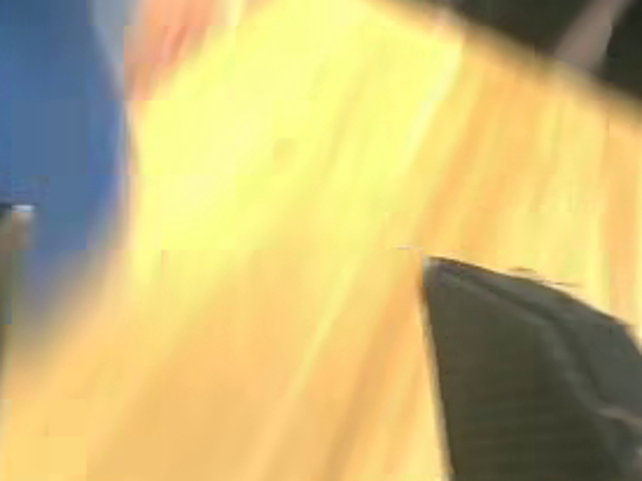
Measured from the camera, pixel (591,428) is 3 inches away.
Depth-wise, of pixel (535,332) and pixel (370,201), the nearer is pixel (535,332).
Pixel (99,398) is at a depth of 10 inches.
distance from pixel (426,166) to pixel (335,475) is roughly 6 inches
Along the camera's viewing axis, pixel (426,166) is 15 inches out.
